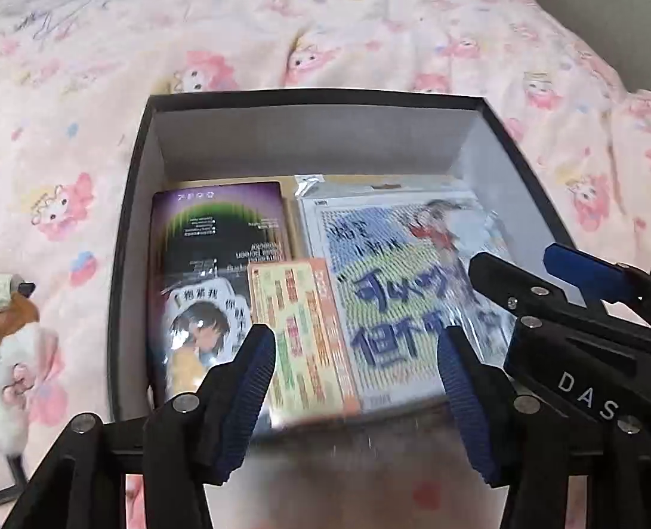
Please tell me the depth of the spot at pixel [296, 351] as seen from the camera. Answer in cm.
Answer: 22.2cm
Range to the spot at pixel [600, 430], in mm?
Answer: 64mm
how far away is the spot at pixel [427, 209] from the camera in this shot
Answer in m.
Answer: 0.297m
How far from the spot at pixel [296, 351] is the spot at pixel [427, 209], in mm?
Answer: 162mm
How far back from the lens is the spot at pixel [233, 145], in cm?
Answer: 28.4cm
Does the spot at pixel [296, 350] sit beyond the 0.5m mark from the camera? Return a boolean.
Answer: false
